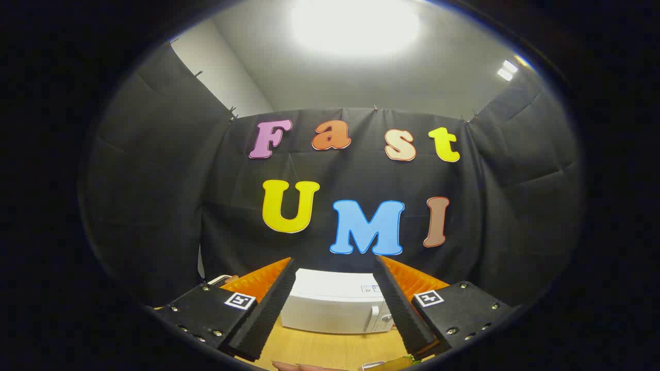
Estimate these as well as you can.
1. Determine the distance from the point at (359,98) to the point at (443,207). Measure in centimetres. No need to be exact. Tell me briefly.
Somewhere around 206 centimetres.
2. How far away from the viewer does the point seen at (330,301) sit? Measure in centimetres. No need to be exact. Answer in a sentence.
The point seen at (330,301) sits about 42 centimetres away.
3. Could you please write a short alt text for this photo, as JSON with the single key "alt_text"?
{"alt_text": "Fisheye view of a two-jawed gripper facing a black cloth backdrop decorated with colourful letters, with a white object on a wooden surface below."}
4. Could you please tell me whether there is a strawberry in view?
No, there isn't one.
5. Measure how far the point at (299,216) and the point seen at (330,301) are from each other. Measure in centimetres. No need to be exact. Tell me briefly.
Estimated: 48 centimetres.
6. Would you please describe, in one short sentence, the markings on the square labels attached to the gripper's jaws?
They have black-and-white square patterns that look like fiducial markers.
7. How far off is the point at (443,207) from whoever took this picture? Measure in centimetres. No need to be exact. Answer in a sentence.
I'd say 73 centimetres.
